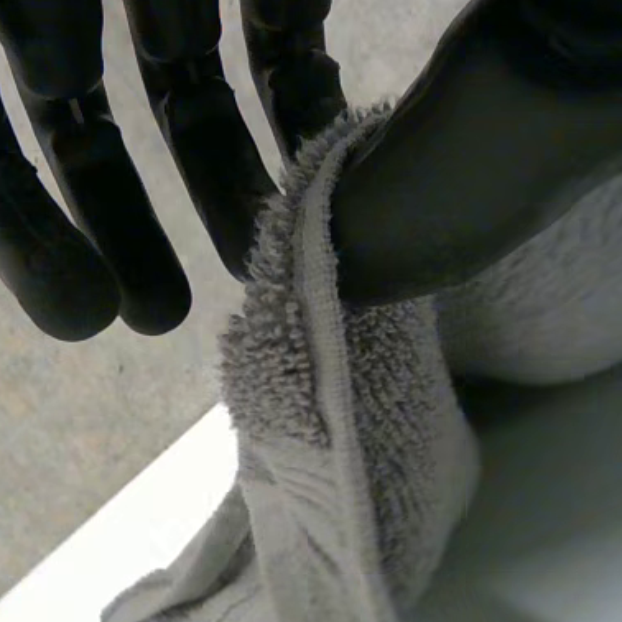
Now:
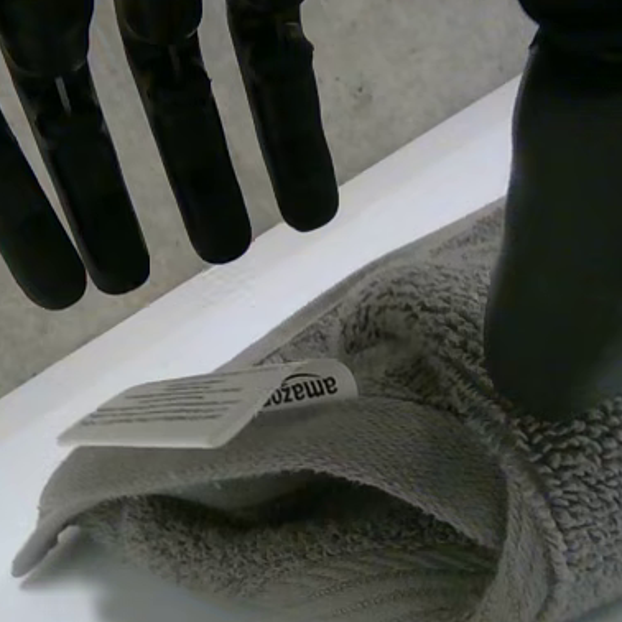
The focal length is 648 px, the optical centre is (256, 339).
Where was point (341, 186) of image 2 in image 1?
hidden
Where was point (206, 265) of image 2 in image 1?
hidden
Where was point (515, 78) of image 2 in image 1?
hidden
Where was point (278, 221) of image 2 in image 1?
hidden
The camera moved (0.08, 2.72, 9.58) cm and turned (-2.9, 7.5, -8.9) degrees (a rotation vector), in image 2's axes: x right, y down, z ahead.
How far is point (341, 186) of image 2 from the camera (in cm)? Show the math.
Same point in image 1: hidden, so can't triangulate
Depth by eye ≈ 69.2 cm
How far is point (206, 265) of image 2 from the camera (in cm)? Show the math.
Same point in image 1: hidden, so can't triangulate
Depth by eye ≈ 65.2 cm
